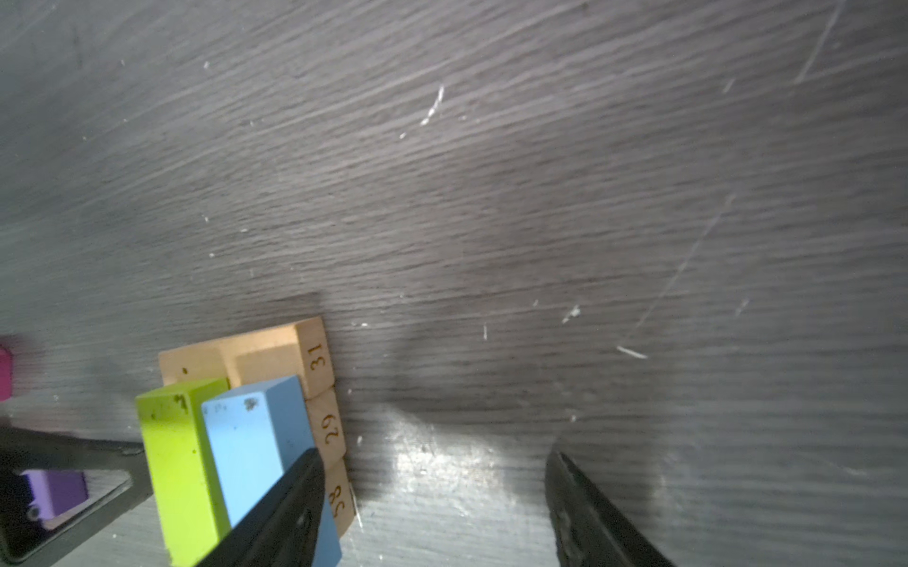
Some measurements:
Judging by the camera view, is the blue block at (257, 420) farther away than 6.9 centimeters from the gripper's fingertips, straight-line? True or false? False.
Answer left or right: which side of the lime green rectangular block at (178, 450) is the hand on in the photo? Right.
